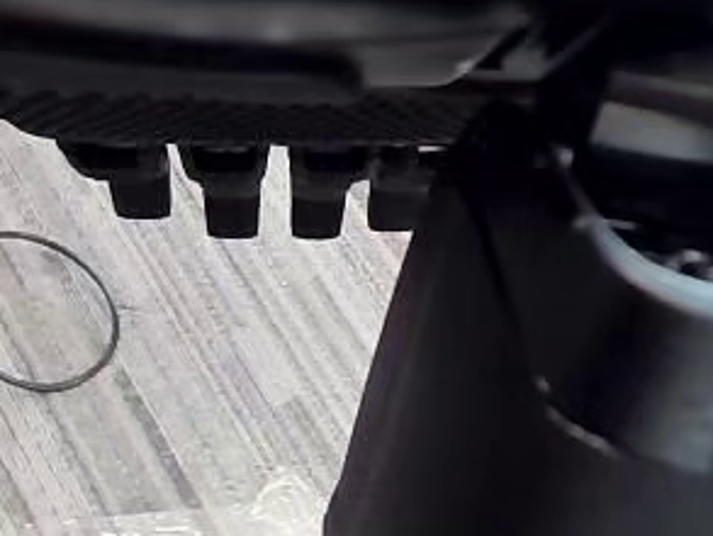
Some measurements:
The z-distance from the camera to the point at x=91, y=490 is 60cm.
The real-world distance between the point at x=324, y=447 and the point at x=18, y=330 is approximately 30cm.
The direct distance between the point at x=307, y=434 and the point at x=200, y=322 works out to 15cm.
The actual distance between the point at x=91, y=490 and the point at x=273, y=405 is close to 18cm.
Seen from the camera, the point at x=18, y=330 lies at a depth of 62cm.
